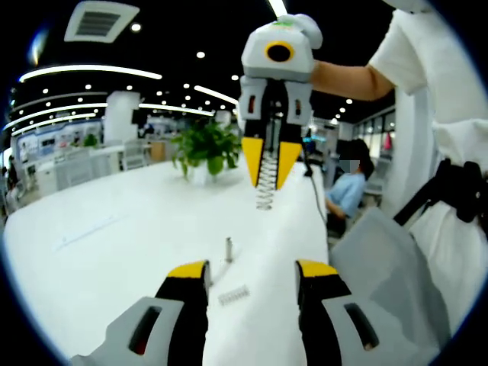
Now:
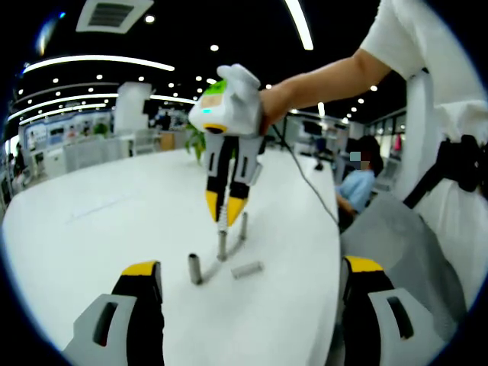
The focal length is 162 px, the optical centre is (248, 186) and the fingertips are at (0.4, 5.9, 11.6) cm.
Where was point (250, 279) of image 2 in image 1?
[236, 305]
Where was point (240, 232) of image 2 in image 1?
[226, 256]
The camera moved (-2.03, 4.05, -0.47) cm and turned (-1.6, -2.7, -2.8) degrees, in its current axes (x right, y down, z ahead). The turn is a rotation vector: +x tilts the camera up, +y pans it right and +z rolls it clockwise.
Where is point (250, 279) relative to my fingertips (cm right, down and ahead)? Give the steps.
Match in image 1: (236, 305)
Lens distortion: too large to triangulate
Depth by eye: about 22.3 cm
Right of the camera: about 0.2 cm
Down from the camera: about 14.3 cm
From the fingertips = (right, down, depth) - fingertips = (0.2, 14.3, 22.3) - (0.4, 5.9, 11.6) = (-0.2, 8.4, 10.7) cm
Between the fingers? no
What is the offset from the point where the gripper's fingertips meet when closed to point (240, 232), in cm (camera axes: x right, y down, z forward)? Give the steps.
Match in image 1: (226, 256)
Lens distortion: too large to triangulate
Depth by eye: about 31.9 cm
Right of the camera: about -1.7 cm
Down from the camera: about 9.3 cm
From the fingertips = (right, down, depth) - fingertips = (-1.7, 9.3, 31.9) - (0.4, 5.9, 11.6) = (-2.1, 3.4, 20.3) cm
Between the fingers? no
